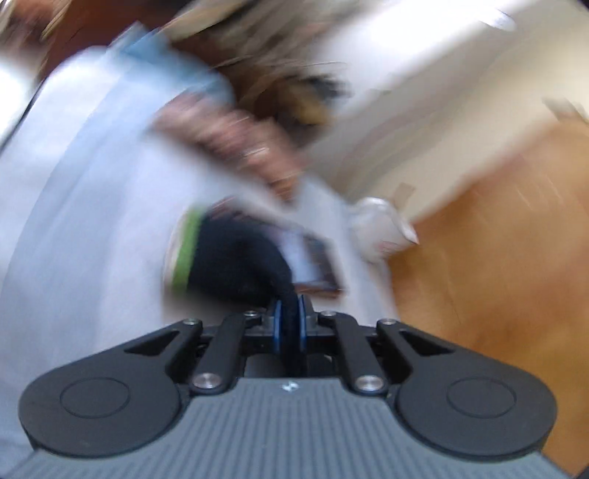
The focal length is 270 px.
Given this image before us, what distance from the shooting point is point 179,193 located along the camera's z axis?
7.33 inches

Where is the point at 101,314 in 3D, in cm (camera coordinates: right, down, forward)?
(-9.0, 3.8, 10.3)

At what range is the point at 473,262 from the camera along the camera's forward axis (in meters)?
0.373

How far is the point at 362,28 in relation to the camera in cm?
55.3

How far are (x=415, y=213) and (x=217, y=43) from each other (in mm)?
480

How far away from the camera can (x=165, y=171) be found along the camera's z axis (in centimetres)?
18.5

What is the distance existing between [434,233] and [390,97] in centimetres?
29.1

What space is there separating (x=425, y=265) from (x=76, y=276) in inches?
19.19

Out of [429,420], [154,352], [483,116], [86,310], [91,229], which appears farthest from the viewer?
[483,116]

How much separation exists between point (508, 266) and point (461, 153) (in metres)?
0.237

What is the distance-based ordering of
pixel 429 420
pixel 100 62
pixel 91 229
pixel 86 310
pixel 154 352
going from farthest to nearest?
pixel 100 62 → pixel 91 229 → pixel 86 310 → pixel 154 352 → pixel 429 420

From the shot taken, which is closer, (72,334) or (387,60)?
(72,334)

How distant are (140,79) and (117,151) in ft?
0.404

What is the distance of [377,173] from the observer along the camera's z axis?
569mm

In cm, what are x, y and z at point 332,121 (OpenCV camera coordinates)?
(9.1, -23.5, 51.6)

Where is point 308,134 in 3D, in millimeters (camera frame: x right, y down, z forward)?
(41, -212, 540)

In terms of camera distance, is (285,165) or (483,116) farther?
(483,116)

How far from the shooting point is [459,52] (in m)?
0.388

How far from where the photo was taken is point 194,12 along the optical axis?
11.44 inches

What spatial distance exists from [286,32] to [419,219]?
457 mm

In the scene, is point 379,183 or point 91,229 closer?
point 91,229

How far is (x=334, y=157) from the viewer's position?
23.25 inches

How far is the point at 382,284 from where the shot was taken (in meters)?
0.409
